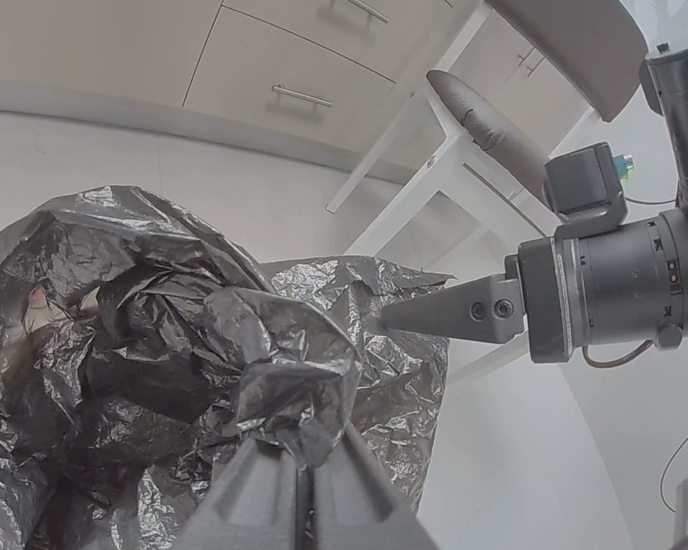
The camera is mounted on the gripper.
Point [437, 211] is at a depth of 125.5cm.
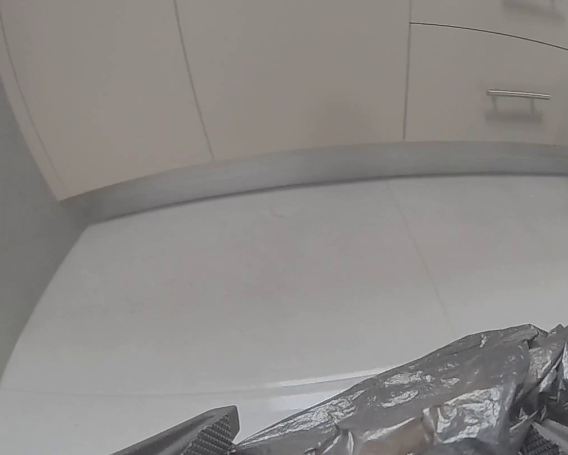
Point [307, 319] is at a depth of 38.3cm.
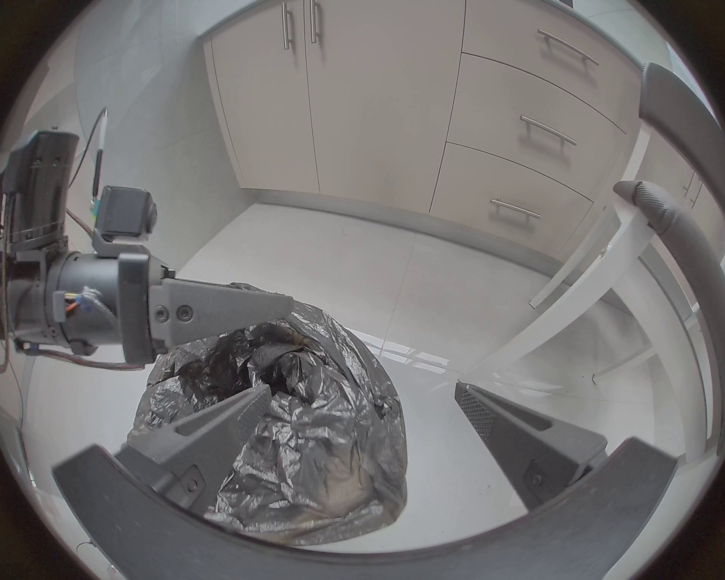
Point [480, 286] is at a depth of 54.0cm.
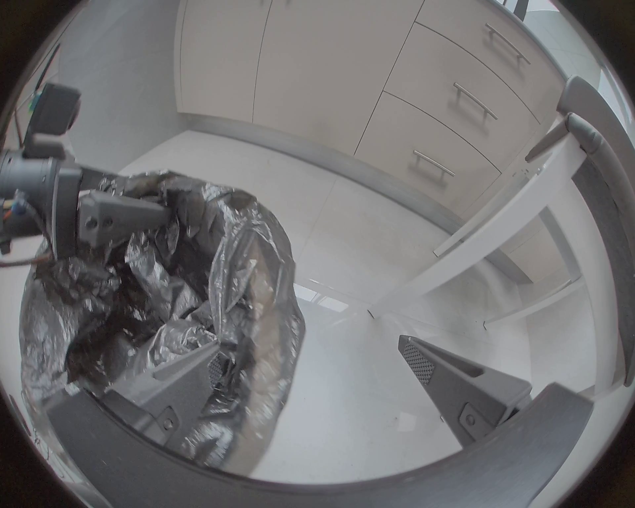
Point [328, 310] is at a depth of 33.8cm.
